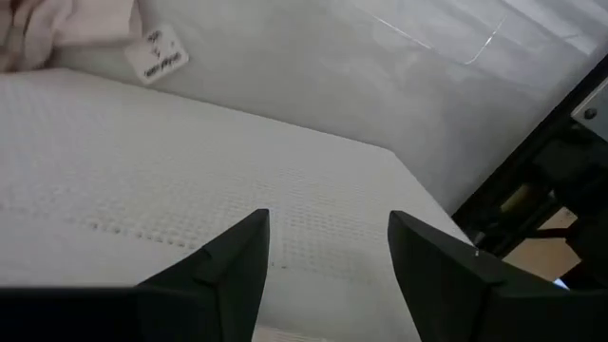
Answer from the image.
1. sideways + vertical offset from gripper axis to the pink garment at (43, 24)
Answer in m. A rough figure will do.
It's 0.23 metres to the left and 0.08 metres up in the gripper's frame.
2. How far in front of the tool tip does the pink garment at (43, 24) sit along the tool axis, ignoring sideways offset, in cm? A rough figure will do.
19 centimetres forward.
